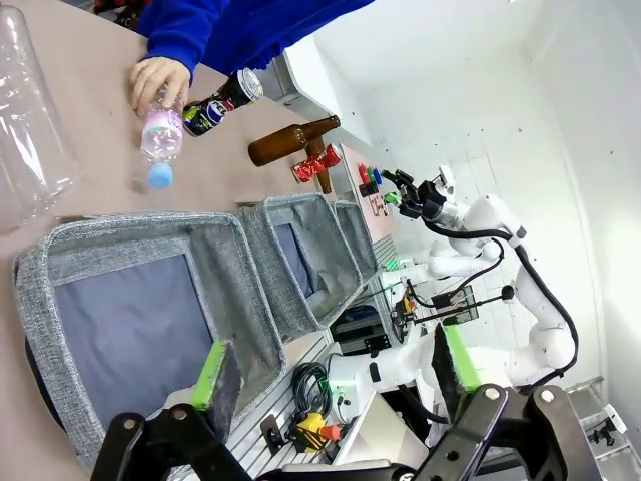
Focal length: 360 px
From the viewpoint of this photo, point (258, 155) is 71.2 centimeters away.
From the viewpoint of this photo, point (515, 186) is 308.9 centimeters away.
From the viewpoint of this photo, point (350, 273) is 78.8 centimeters away.
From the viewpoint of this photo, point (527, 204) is 307.2 centimeters away.
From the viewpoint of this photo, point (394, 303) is 208.8 centimeters away.
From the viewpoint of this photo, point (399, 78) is 317.1 centimeters away.
